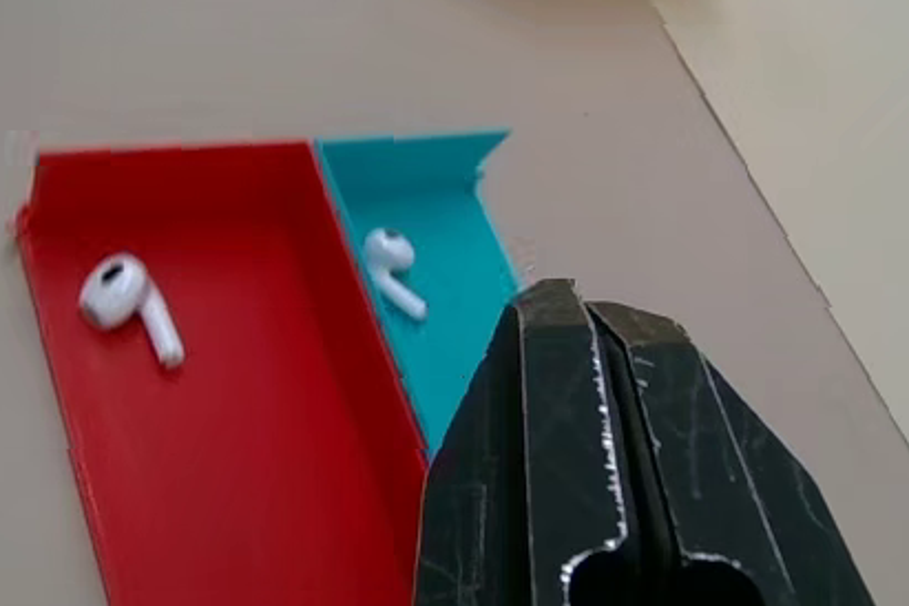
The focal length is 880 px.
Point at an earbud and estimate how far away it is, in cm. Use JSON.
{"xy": [120, 288], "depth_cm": 21.7}
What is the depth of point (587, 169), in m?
0.36
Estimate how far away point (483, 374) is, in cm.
7.6
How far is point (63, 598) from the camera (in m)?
0.19
